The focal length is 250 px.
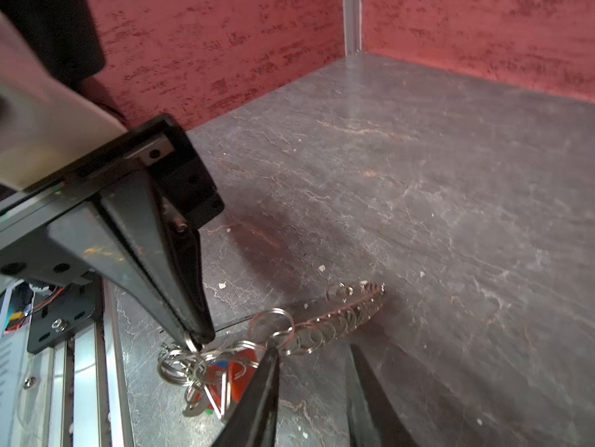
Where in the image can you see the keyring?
(336, 313)

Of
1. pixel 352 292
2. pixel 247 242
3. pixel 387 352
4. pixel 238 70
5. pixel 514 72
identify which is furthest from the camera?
pixel 238 70

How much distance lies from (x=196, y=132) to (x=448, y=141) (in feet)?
1.619

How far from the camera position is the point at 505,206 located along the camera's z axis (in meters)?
0.281

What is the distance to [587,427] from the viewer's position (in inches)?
6.40

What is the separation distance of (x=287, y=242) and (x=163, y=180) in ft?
0.605

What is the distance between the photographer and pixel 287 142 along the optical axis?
46.0 centimetres

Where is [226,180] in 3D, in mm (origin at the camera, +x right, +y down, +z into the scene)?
(-116, -67, 420)

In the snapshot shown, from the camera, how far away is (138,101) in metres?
0.546

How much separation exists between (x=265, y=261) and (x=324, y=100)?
391 mm

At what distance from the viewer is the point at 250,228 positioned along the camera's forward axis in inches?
13.41

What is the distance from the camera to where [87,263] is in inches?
4.51

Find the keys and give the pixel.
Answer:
(245, 381)

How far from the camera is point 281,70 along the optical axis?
678mm

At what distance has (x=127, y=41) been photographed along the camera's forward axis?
488 mm

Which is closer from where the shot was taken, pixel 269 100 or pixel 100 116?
pixel 100 116

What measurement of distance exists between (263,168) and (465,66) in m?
0.492

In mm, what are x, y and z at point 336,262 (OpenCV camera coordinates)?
(45, 40, 282)

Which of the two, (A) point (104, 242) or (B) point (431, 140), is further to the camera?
(B) point (431, 140)
